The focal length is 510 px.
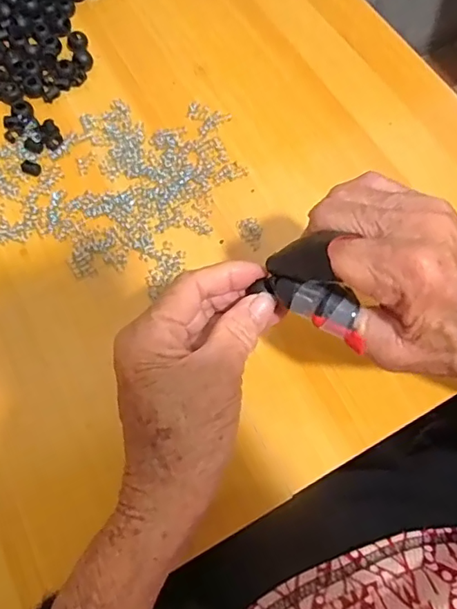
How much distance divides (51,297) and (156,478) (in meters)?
0.179

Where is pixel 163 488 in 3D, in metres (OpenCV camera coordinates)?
(-0.029, 0.081, 0.228)

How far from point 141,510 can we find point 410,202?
7.41 inches

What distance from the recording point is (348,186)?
0.264m

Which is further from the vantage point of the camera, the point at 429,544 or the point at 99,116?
the point at 99,116

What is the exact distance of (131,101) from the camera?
0.424m

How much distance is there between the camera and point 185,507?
0.229 metres

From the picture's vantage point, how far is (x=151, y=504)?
0.751 feet

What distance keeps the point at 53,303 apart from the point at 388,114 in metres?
0.316

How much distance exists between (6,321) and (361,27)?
0.405 metres

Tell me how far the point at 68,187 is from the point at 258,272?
0.194 m

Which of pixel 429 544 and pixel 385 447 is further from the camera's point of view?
pixel 385 447

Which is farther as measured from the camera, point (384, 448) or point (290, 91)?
point (290, 91)

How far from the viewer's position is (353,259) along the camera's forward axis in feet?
0.749

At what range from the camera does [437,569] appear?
0.272 metres

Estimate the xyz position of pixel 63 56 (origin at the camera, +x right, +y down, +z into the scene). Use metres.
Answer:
(-0.145, -0.218, 0.431)

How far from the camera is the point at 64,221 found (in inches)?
14.85

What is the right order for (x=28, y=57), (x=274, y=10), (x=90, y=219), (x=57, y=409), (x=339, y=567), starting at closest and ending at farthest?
1. (x=339, y=567)
2. (x=57, y=409)
3. (x=90, y=219)
4. (x=28, y=57)
5. (x=274, y=10)

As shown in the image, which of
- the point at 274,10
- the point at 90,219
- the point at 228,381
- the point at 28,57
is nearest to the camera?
the point at 228,381

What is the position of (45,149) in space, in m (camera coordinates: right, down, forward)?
(-0.148, -0.126, 0.401)

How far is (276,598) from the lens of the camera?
27.4 cm

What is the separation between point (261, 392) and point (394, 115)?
268 mm

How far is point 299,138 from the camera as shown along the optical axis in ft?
1.386
